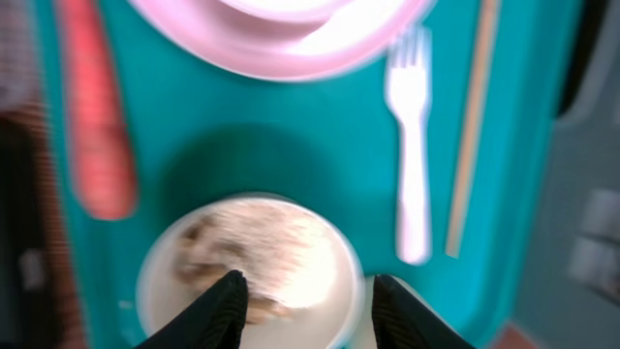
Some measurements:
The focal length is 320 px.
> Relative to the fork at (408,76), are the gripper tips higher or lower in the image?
In the image, the gripper tips appear lower than the fork at (408,76).
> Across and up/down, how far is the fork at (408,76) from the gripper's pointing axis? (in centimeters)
You'd move 6.0 cm right and 4.2 cm up.
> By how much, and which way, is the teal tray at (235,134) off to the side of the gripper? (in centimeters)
Looks like 4.6 cm left.
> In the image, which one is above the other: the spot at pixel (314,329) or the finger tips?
The finger tips appear above the spot at pixel (314,329) in the image.
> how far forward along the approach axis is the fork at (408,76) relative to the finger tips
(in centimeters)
That'd be 13.0 cm.
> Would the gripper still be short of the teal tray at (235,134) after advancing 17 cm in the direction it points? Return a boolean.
False
